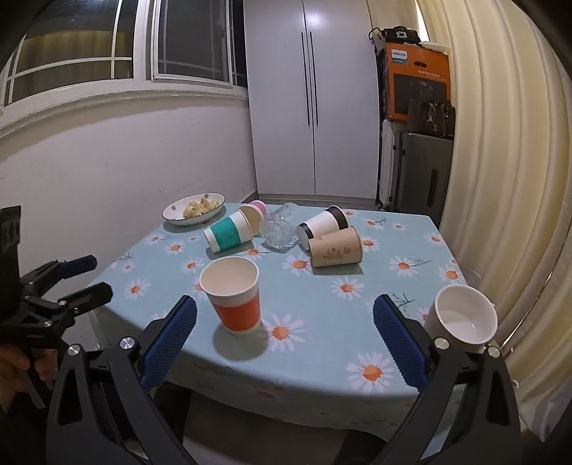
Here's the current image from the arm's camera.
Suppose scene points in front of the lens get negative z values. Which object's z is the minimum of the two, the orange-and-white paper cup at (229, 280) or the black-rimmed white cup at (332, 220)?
The black-rimmed white cup.
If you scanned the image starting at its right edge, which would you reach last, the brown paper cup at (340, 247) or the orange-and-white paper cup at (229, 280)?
The orange-and-white paper cup.
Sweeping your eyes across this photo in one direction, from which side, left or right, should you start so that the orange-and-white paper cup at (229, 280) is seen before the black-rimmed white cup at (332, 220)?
Left.
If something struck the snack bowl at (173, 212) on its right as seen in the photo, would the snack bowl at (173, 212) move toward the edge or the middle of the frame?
The edge.
